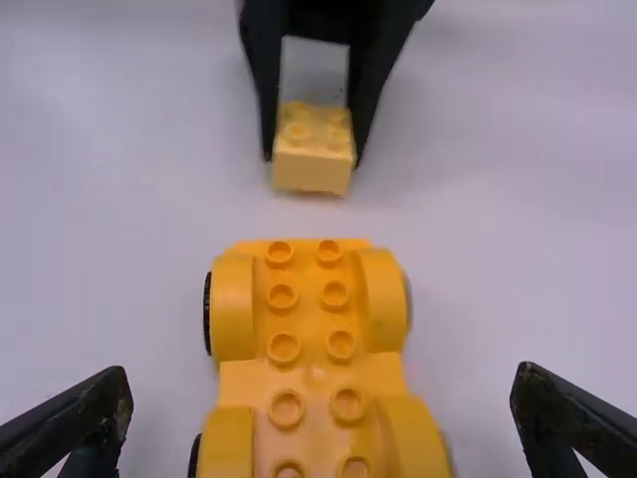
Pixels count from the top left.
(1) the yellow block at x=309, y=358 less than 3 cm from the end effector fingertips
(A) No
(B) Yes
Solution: (B) Yes
